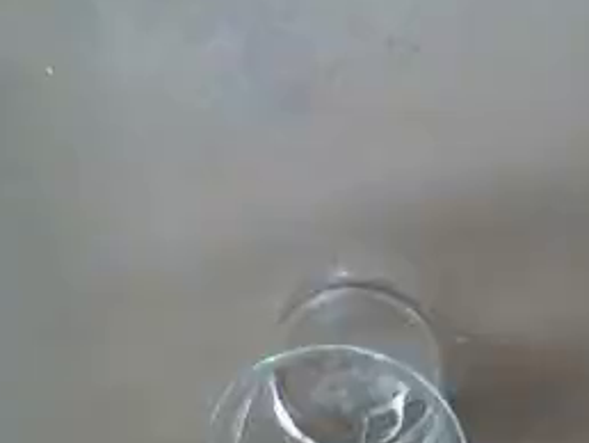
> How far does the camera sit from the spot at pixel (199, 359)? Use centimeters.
35.7
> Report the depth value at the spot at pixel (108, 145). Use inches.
13.8
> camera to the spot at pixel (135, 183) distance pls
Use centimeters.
35.1
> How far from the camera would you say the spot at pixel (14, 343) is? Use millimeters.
366
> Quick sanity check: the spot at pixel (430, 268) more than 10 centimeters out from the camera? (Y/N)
Y
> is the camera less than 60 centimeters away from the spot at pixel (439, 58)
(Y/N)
Y
